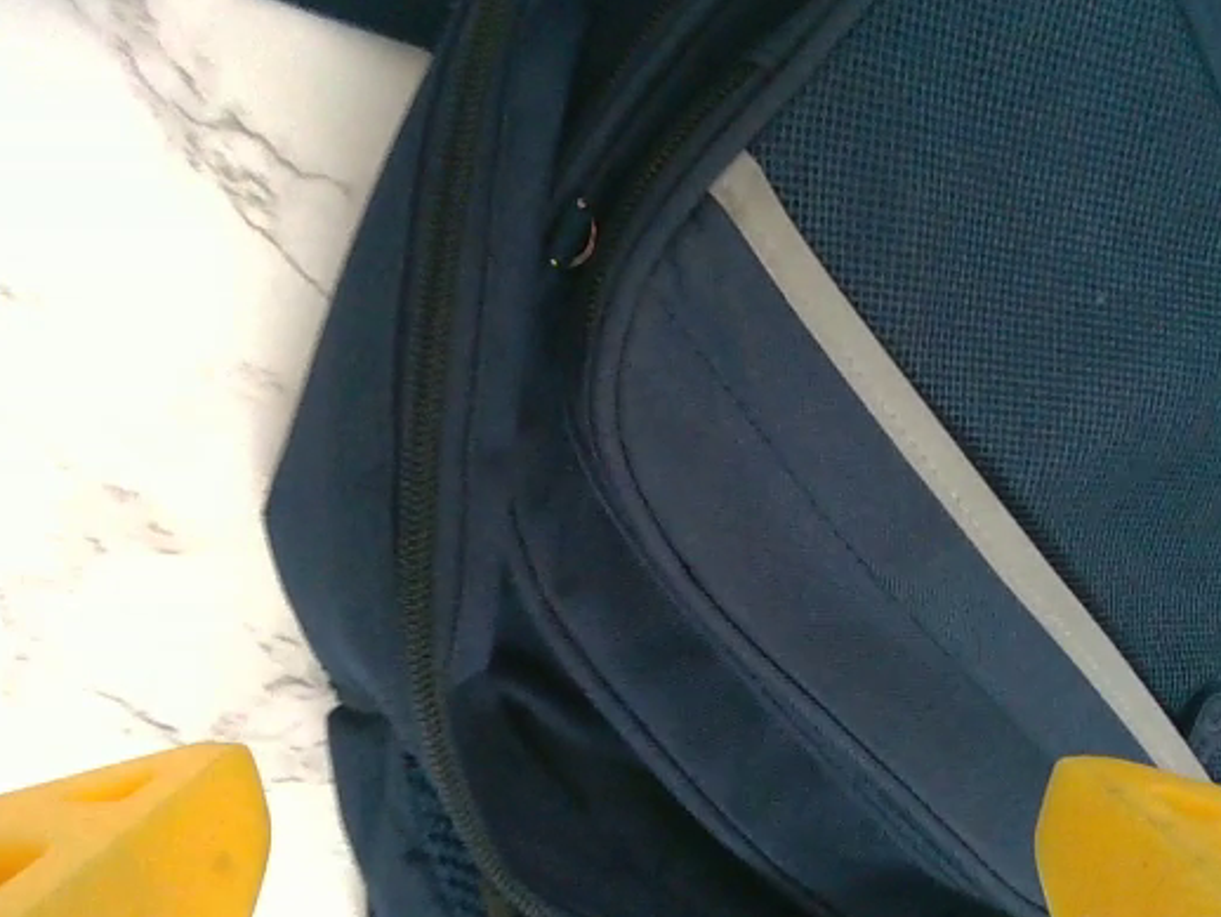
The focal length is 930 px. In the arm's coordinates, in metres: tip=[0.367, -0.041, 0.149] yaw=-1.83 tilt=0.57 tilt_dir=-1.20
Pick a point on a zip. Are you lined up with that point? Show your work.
Zip: at (477, 57)
Spot straight below the gripper: (450, 658)
Offset right in the image ≈ 0.007 m
Offset up in the image ≈ 0.102 m
Image right, in the arm's axes = (cos(yaw), sin(yaw)) = (cos(-1.83), sin(-1.83)) = (-0.256, -0.967)
Image up, in the arm's axes = (-sin(yaw), cos(yaw)) = (0.967, -0.256)
Move = offset right × image right + offset up × image up = 0.007 × (-0.256, -0.967) + 0.102 × (0.967, -0.256) = (0.097, -0.033) m
Target = tip + move = (0.367, -0.041) + (0.097, -0.033) = (0.464, -0.074) m
Distance to move = √(0.097² + (-0.033)²) = 0.102 m
Lined up (within 0.02 m)? 0.102 ≥ 0.02, so no
